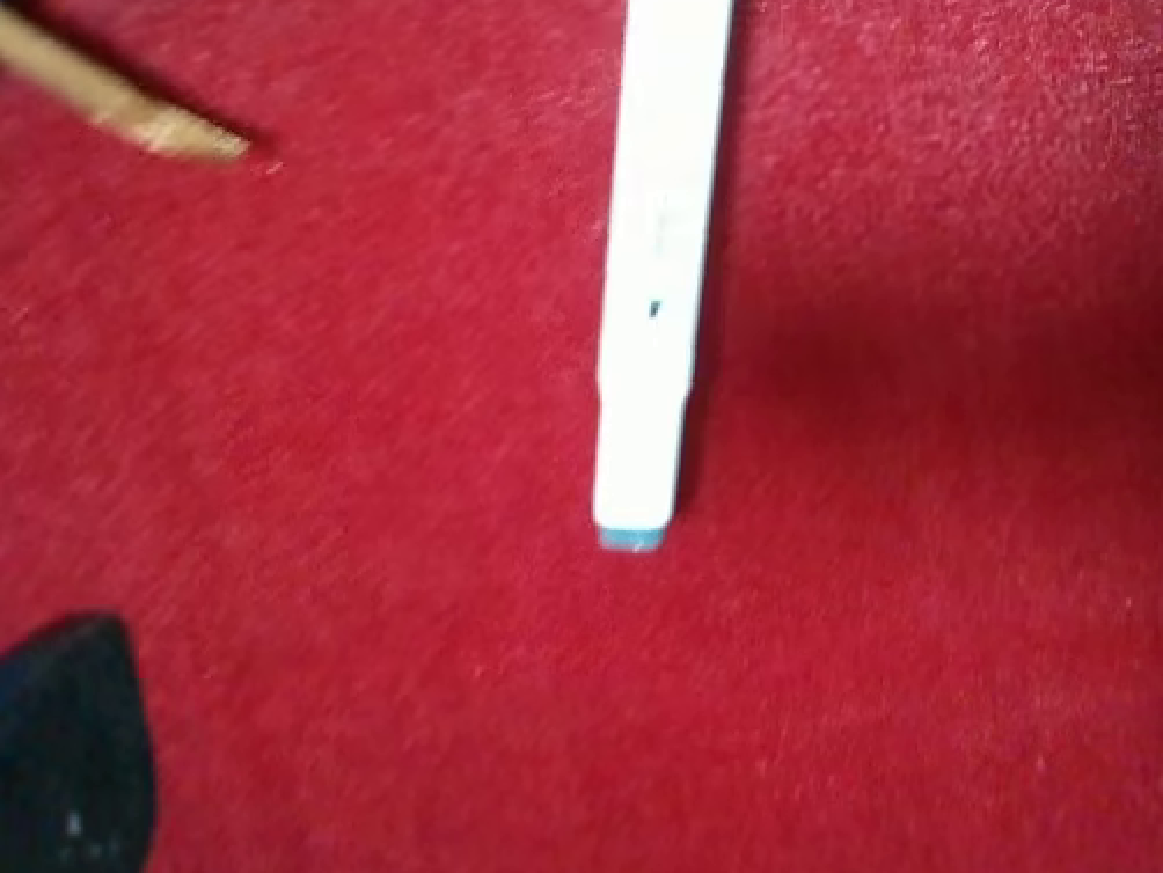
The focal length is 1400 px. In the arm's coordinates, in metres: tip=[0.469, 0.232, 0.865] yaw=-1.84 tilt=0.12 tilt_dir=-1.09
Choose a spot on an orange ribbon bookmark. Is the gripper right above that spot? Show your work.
Orange ribbon bookmark: pixel (114, 103)
Going straight down, the gripper lands at: (626, 306)
Gap right in the image ≈ -0.079 m
Gap up in the image ≈ 0.036 m
Image right, in the arm's axes = (cos(yaw), sin(yaw)) = (cos(-1.84), sin(-1.84)) = (-0.266, -0.964)
Image up, in the arm's axes = (-sin(yaw), cos(yaw)) = (0.964, -0.266)
Move = gap right × image right + gap up × image up = -0.079 × (-0.266, -0.964) + 0.036 × (0.964, -0.266) = (0.056, 0.067) m
Target = tip + move = (0.469, 0.232) + (0.056, 0.067) = (0.525, 0.299) m
Length of the move = √(0.056² + 0.067²) = 0.087 m
Lined up (within 0.02 m)? 0.087 ≥ 0.02, so no
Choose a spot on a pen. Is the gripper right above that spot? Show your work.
Pen: pixel (663, 163)
Going straight down, the gripper lands at: (626, 306)
Gap right in the image ≈ 0.007 m
Gap up in the image ≈ 0.025 m
Image right, in the arm's axes = (cos(yaw), sin(yaw)) = (cos(-1.84), sin(-1.84)) = (-0.266, -0.964)
Image up, in the arm's axes = (-sin(yaw), cos(yaw)) = (0.964, -0.266)
Move = gap right × image right + gap up × image up = 0.007 × (-0.266, -0.964) + 0.025 × (0.964, -0.266) = (0.022, -0.013) m
Target = tip + move = (0.469, 0.232) + (0.022, -0.013) = (0.491, 0.219) m
Length of the move = √(0.022² + (-0.013)²) = 0.026 m
Lined up (within 0.02 m)? 0.026 ≥ 0.02, so no
